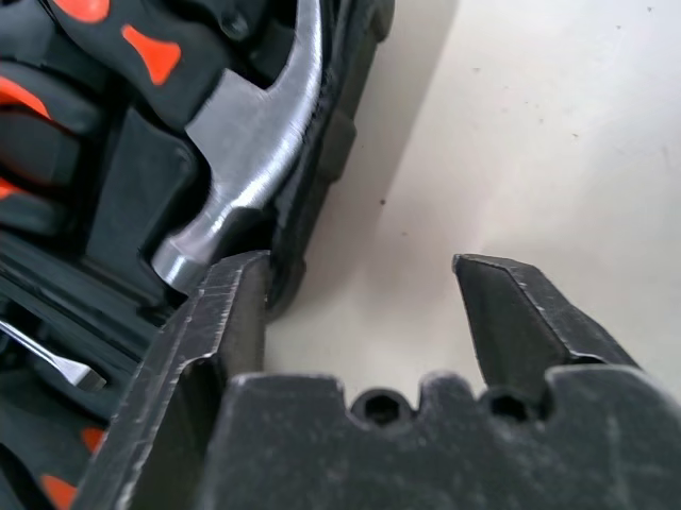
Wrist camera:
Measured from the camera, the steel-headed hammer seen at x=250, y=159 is 11.6cm away.
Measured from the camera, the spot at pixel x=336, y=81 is 11.3cm away.
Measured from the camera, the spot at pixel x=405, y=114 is 12.5cm away.
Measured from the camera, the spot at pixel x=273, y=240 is 12.1cm away.
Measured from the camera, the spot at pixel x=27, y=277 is 14.6cm away.
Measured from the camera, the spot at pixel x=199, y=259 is 12.3cm away.
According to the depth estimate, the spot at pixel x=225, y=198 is 11.9cm from the camera.
